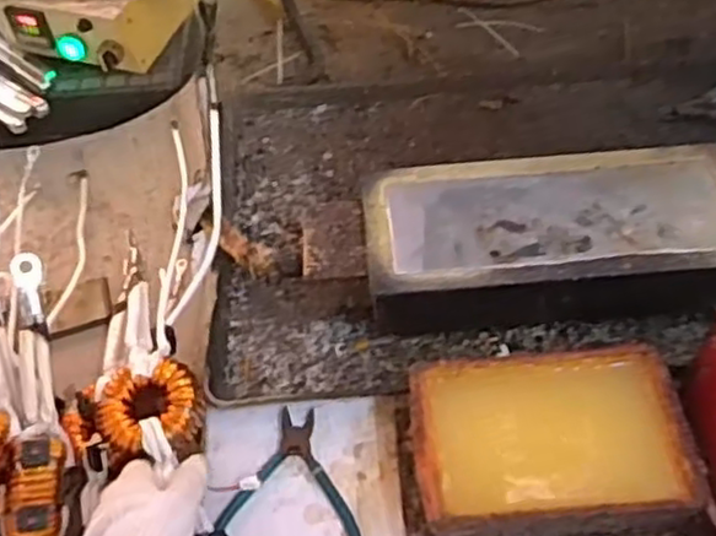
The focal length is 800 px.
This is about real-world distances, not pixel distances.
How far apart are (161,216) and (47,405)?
0.266m

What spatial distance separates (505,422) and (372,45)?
1.785 ft

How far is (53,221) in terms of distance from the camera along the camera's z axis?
0.881 m

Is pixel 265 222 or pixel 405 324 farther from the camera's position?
pixel 265 222

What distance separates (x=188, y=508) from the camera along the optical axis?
0.585m

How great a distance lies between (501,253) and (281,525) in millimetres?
285

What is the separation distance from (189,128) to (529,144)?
1.210 ft

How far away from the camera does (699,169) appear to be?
73.6cm

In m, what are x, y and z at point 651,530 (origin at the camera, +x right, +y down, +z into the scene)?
(0.219, 0.194, 0.610)

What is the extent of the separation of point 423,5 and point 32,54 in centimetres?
50.7

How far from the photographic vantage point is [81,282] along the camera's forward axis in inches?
32.40

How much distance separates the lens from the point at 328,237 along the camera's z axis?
0.728m

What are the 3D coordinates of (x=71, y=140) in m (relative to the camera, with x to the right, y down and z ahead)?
(-0.333, -0.151, 0.938)

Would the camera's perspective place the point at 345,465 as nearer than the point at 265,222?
Yes

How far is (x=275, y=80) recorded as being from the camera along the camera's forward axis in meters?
0.997

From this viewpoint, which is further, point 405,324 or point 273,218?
point 273,218

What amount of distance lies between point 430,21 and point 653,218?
486mm

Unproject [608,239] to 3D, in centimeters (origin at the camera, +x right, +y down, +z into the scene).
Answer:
(21.8, -2.6, 69.4)

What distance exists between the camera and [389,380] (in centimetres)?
71.2

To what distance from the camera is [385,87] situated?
0.937m

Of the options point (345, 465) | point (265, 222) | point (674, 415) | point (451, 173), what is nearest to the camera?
point (674, 415)

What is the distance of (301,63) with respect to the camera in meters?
1.010

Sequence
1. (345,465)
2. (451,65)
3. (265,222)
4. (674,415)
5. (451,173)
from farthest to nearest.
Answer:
(451,65) > (265,222) > (451,173) > (345,465) > (674,415)
